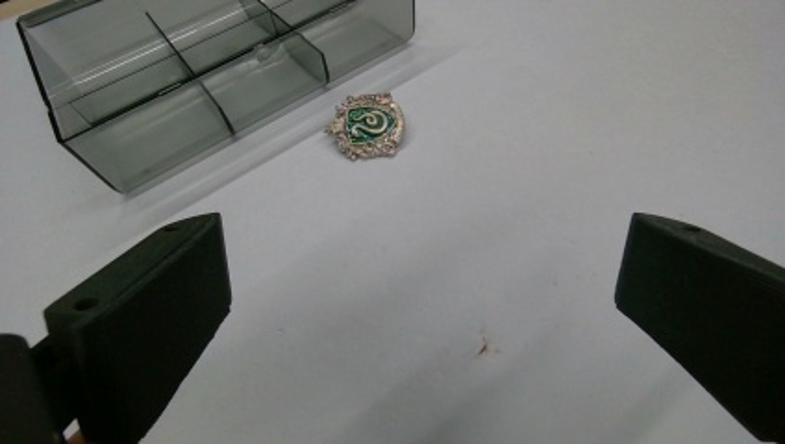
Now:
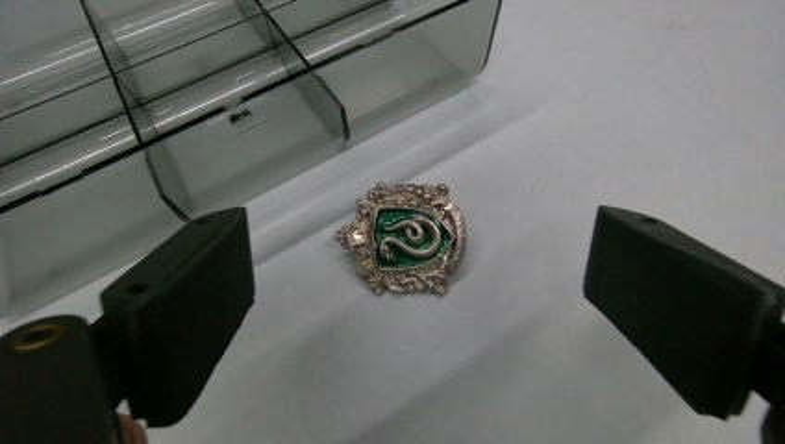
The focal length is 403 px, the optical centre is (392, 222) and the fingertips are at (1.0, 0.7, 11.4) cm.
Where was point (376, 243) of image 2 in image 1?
[349, 129]
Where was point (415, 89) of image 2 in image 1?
[370, 49]
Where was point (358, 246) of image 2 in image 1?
[338, 133]
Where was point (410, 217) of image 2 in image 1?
[368, 111]
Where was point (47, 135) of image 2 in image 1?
[132, 100]
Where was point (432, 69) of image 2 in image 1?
[380, 38]
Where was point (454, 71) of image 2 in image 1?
[394, 37]
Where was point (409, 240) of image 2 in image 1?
[369, 124]
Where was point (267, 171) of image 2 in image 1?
[280, 100]
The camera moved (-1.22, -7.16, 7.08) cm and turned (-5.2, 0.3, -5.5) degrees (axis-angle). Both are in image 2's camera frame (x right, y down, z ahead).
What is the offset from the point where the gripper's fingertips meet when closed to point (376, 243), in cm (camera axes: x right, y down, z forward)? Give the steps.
In image 1: (349, 129)
Lens distortion: small
With the camera's turn undone = (349, 129) rotated by (5.2, -0.3, 5.5) degrees = (357, 86)
Disparity in y = 86 - 243 = -157 px
Pixels from centre = 86 - 222 = -136 px
Depth = (focal length * move down - pixels from centre * move ahead) / disparity = (403 * (-7.16) - (-136) * 7.08) / (-157) = (-2885.48 - (-962.88)) / (-157) = -1922.6 / (-157) = 12.2 cm
Right of the camera = (x - centre x) * depth / focal length = (376 - 392) * 12.2 / 403 = -0.5 cm
Down from the camera = (y - centre y) * depth / focal length = (243 - 222) * 12.2 / 403 = 0.6 cm
From the fingertips = (right, down, depth) - fingertips = (-0.5, 0.6, 12.2) - (1.0, 0.7, 11.4) = (-1.5, -0.1, 0.8) cm
Between the fingers? maybe
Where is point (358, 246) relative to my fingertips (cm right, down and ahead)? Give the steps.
In image 1: (338, 133)
Lens distortion: small
With the camera's turn undone = (338, 133) rotated by (5.2, -0.3, 5.5) degrees = (345, 89)
Disparity in y = 89 - 246 = -157 px
Pixels from centre = 89 - 222 = -133 px
Depth = (focal length * move down - pixels from centre * move ahead) / disparity = (403 * (-7.16) - (-133) * 7.08) / (-157) = (-2885.48 - (-941.64)) / (-157) = -1943.84 / (-157) = 12.4 cm
Right of the camera = (x - centre x) * depth / focal length = (358 - 392) * 12.4 / 403 = -1.0 cm
Down from the camera = (y - centre y) * depth / focal length = (246 - 222) * 12.4 / 403 = 0.7 cm
From the fingertips = (right, down, depth) - fingertips = (-1.0, 0.7, 12.4) - (1.0, 0.7, 11.4) = (-2.0, 0.0, 1.0) cm
Between the fingers? maybe
